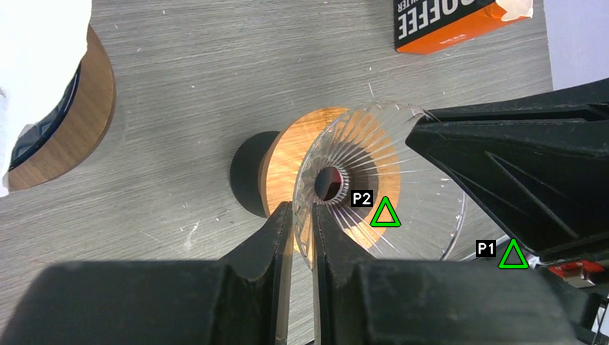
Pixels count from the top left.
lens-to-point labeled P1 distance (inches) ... 19.0
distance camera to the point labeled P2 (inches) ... 7.9
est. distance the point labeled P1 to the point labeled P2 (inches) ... 16.0
